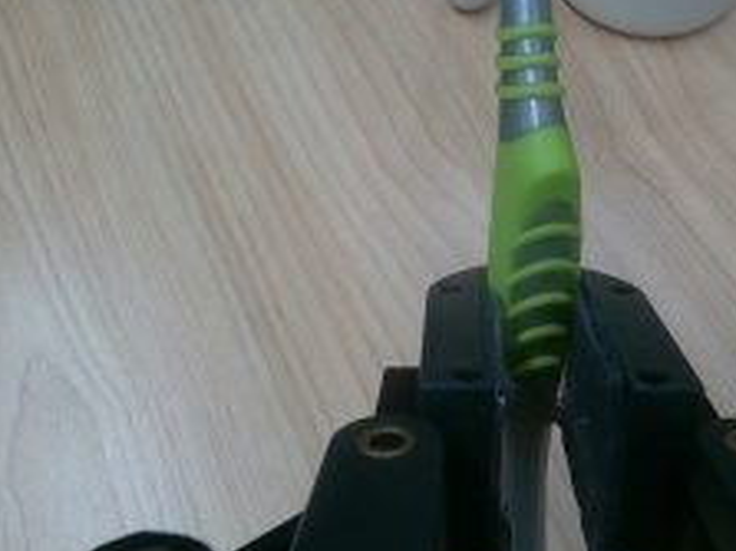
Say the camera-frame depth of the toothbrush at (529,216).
9.0 cm

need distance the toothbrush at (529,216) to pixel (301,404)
11.4 cm

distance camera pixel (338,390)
19.0 cm

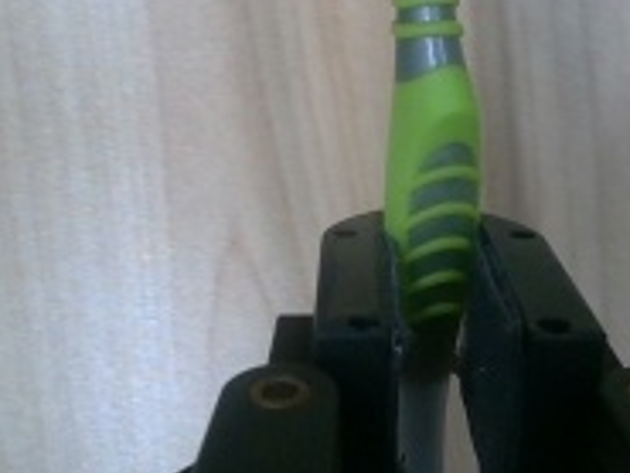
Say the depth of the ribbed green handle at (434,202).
9.3 cm

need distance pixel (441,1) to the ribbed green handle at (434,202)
2.4 cm

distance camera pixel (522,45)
14.5 cm

